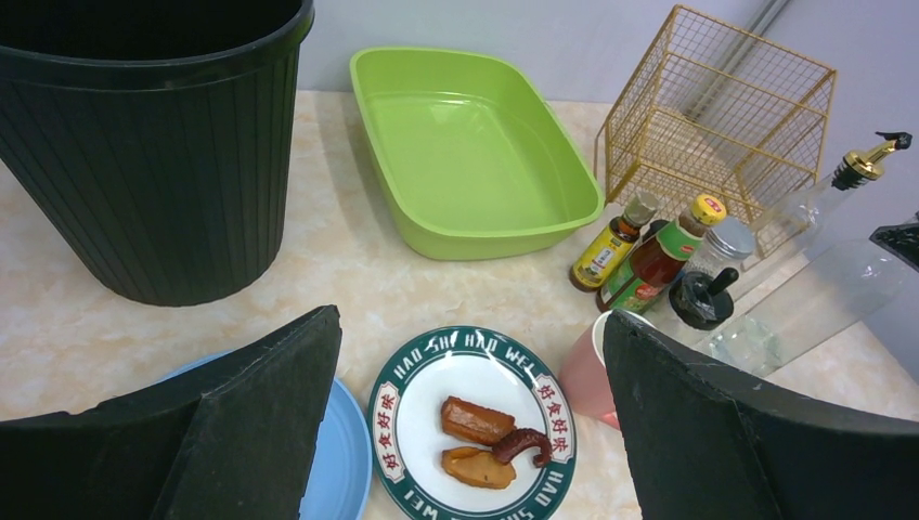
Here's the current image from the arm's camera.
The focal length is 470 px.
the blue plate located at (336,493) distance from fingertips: 30.0 cm
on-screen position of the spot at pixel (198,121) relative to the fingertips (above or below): above
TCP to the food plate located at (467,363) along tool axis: 14.8 cm
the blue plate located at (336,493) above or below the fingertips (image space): below
